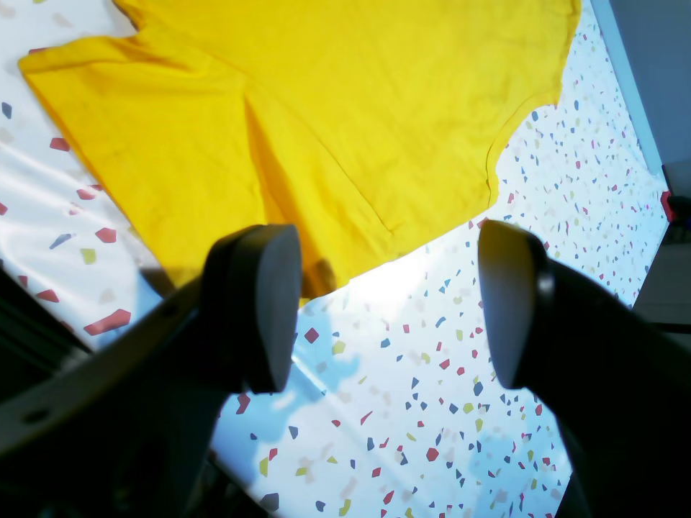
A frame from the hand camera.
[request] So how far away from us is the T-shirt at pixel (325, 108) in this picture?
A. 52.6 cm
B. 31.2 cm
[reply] B
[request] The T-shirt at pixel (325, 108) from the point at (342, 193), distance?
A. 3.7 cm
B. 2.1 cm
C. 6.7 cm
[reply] C
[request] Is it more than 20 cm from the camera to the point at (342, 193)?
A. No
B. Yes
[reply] B
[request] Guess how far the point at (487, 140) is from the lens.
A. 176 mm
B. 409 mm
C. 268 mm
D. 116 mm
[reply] B
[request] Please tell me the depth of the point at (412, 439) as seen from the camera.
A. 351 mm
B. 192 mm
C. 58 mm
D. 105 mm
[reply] A
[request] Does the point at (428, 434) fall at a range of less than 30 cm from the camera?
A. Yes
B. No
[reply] B
